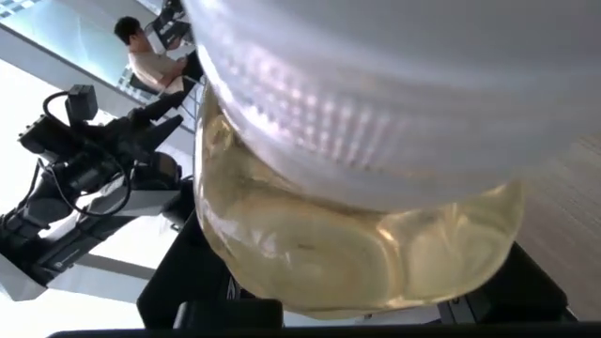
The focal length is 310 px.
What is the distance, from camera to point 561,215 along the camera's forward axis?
0.326 meters

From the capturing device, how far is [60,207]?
1.301 feet

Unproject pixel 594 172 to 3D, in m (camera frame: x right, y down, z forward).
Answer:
(0.313, 0.004, 0.323)

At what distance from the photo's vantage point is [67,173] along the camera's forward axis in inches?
15.07

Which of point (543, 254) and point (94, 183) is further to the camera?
point (94, 183)

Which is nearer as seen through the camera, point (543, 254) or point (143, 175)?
point (543, 254)

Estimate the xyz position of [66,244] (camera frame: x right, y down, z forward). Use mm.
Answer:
(-318, 104, 417)

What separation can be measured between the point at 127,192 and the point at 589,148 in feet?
1.813

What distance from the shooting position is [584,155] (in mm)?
337

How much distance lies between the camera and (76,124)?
0.382 m

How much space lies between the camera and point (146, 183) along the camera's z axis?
16.47 inches

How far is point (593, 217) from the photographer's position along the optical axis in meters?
0.305

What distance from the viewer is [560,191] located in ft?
1.110

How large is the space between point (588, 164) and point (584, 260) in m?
0.106

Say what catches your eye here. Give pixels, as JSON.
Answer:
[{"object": "bottle", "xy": [357, 188]}]

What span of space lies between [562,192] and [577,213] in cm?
2.9

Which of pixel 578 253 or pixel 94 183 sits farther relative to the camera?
pixel 94 183

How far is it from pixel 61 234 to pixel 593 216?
2.064ft
